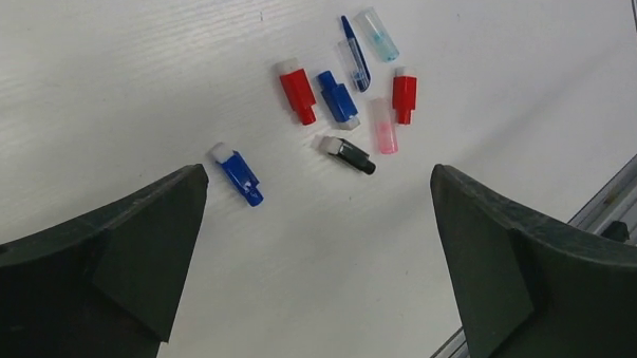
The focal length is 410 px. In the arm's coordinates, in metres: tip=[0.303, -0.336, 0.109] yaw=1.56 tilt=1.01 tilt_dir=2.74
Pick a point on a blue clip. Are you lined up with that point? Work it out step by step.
Blue clip: pixel (229, 158)
Going straight down, the gripper lands at: (239, 158)
Offset right in the image ~ -0.005 m
Offset up in the image ~ 0.000 m
Image right, in the arm's axes = (cos(yaw), sin(yaw)) = (cos(1.56), sin(1.56)) = (0.011, 1.000)
Image up, in the arm's axes = (-sin(yaw), cos(yaw)) = (-1.000, 0.011)
Move = offset right * image right + offset up * image up = -0.005 * (0.011, 1.000) + 0.000 * (-1.000, 0.011) = (0.000, -0.005) m
Goal = tip + move = (0.303, -0.336) + (0.000, -0.005) = (0.303, -0.341) m
Distance to move = sqrt(0.000**2 + (-0.005)**2) = 0.005 m
Lined up (within 0.02 m)? 0.005 < 0.02, so yes
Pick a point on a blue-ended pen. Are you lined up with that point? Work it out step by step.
Blue-ended pen: pixel (360, 76)
Going straight down, the gripper lands at: (239, 158)
Offset right in the image ~ 0.082 m
Offset up in the image ~ 0.050 m
Image right, in the arm's axes = (cos(yaw), sin(yaw)) = (cos(1.56), sin(1.56)) = (0.011, 1.000)
Image up, in the arm's axes = (-sin(yaw), cos(yaw)) = (-1.000, 0.011)
Move = offset right * image right + offset up * image up = 0.082 * (0.011, 1.000) + 0.050 * (-1.000, 0.011) = (-0.049, 0.083) m
Goal = tip + move = (0.303, -0.336) + (-0.049, 0.083) = (0.254, -0.253) m
Distance to move = sqrt((-0.049)**2 + 0.083**2) = 0.096 m
Lined up (within 0.02 m)? 0.096 >= 0.02, so no
